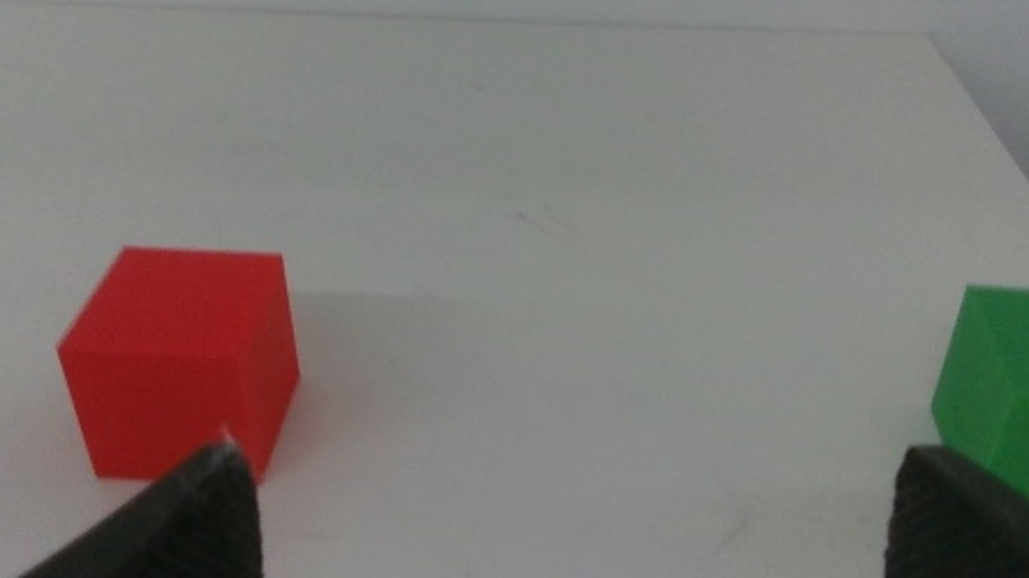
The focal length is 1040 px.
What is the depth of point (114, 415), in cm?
30.2
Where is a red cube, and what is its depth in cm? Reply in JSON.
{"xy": [181, 338], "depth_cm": 29.5}
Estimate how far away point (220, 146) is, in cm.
48.4
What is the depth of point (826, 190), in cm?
47.5
